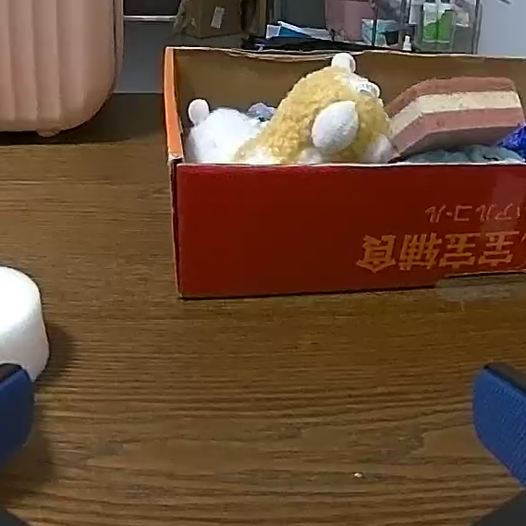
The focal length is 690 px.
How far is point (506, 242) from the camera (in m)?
0.337
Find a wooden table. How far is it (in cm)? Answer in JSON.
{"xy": [260, 349], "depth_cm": 29.7}
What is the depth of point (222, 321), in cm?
31.5
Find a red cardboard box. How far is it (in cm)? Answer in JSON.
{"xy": [445, 229], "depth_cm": 32.7}
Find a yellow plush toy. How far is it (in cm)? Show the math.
Position in the image: (324, 118)
Edge pixels: (312, 73), (313, 164)
Size in pixels = √((313 − 312)² + (164 − 73)²) = 91 px
Actual size ≈ 4.4 cm
Depth = focal length × actual size ÷ size in pixels = 690 × 4.4 ÷ 91 = 33.4 cm
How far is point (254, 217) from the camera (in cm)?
31.1
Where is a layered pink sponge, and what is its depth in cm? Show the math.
Position in the image: (454, 114)
Edge pixels: (450, 77), (460, 145)
Size in pixels = √((460 − 450)² + (145 − 77)²) = 69 px
Actual size ≈ 4.0 cm
Depth = focal length × actual size ÷ size in pixels = 690 × 4.0 ÷ 69 = 40.0 cm
